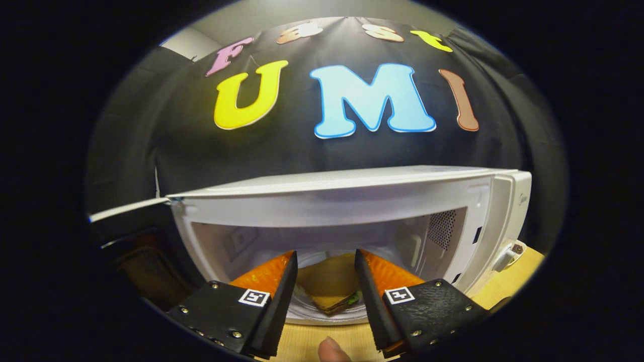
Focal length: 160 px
Do you have the microwave in sight?
Yes.

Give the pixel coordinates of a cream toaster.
I can't answer that: there isn't a cream toaster in the photo.

the depth at pixel (296, 190)? Use cm.
The depth of pixel (296, 190) is 10.1 cm.

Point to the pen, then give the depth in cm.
I don't see the pen anywhere in the frame.

Can you tell how far pixel (243, 180) is from the camera? Use cm.
The camera sees pixel (243, 180) at a depth of 47.5 cm.

